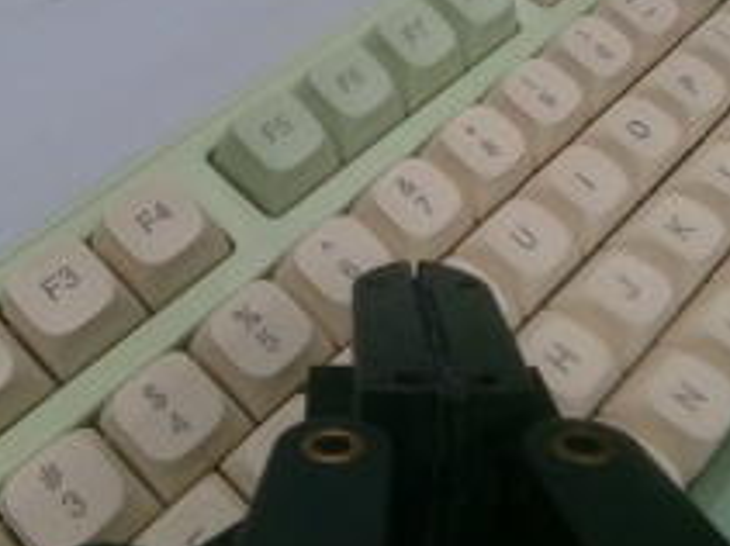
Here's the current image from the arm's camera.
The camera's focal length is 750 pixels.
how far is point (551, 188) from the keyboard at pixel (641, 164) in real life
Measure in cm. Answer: 2.1 centimeters
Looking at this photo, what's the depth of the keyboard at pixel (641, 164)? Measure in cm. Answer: 15.0 centimeters
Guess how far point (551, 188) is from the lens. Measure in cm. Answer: 14.3 centimeters
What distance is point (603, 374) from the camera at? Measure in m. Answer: 0.125 meters
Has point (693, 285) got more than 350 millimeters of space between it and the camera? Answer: No
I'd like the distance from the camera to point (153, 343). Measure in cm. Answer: 12.3 centimeters
